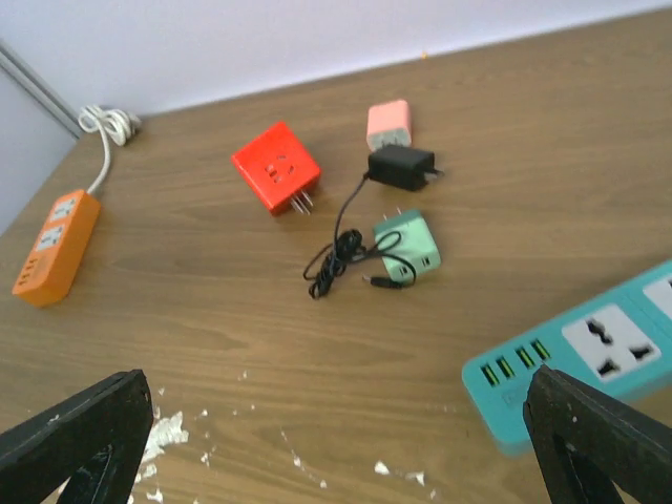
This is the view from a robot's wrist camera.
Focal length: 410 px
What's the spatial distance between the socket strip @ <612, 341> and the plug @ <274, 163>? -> Approximately 27.8 cm.
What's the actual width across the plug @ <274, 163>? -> Approximately 5.8 cm.
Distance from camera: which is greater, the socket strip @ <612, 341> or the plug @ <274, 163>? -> The plug.
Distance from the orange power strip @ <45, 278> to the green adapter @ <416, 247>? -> Approximately 40.9 cm.
